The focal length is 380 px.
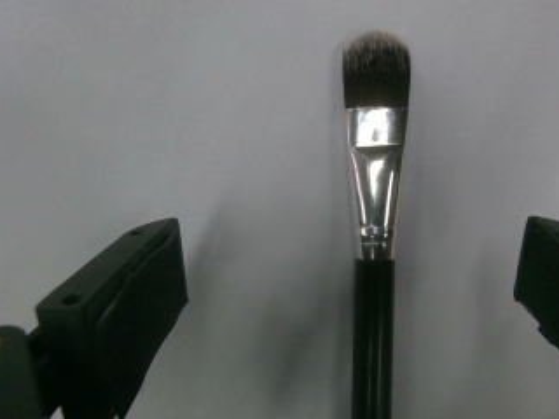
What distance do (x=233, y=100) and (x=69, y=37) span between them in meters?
0.053

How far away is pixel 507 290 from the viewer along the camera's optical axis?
0.389 ft

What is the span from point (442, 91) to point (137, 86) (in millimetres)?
97

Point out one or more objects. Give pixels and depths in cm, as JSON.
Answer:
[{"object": "flat makeup brush", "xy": [374, 175], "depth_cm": 11.2}]

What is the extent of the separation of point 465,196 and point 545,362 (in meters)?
0.062

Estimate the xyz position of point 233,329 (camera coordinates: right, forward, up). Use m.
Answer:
(-0.014, 0.120, -0.037)

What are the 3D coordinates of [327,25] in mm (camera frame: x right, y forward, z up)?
(15, 120, 59)

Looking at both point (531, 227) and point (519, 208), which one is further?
point (519, 208)

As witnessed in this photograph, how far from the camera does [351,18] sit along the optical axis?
0.120 m

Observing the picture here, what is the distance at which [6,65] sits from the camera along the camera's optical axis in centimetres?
12.1

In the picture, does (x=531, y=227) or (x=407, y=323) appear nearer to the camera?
(x=531, y=227)

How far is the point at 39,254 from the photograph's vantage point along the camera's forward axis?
4.76 inches

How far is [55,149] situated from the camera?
0.121 m

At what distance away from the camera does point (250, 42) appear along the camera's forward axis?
0.394ft

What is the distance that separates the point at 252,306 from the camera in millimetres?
120

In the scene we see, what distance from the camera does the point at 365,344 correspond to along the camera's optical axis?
10.8 cm

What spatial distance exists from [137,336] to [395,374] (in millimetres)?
84
